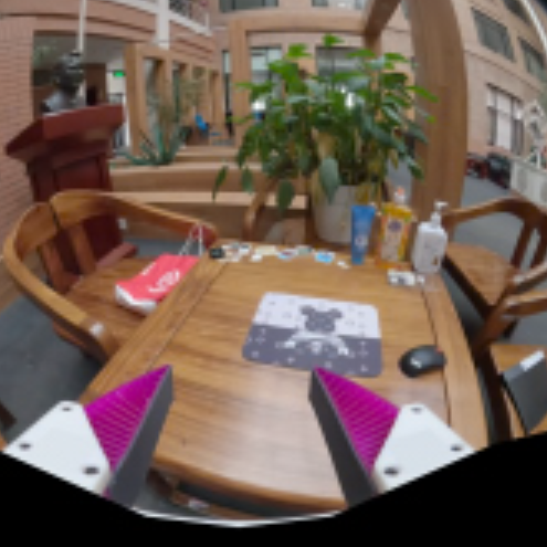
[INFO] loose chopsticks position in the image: no loose chopsticks in view
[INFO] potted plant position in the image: x=333, y=121
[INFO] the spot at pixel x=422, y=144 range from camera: 1.54 m
